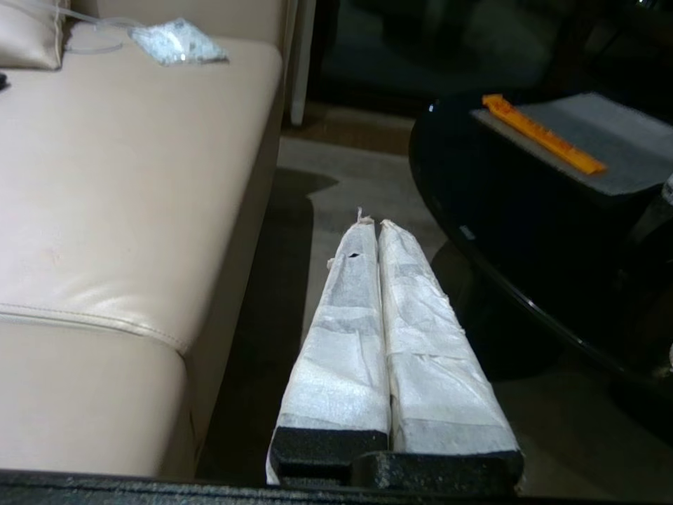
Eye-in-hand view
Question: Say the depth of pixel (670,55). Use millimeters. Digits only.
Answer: 1692

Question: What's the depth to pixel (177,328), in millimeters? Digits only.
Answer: 408

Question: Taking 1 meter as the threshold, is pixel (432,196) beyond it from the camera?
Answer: No

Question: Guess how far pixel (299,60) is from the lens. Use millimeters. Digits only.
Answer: 1510

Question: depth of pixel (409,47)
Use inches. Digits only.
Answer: 66.2

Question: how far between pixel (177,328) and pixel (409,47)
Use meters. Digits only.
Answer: 1.574

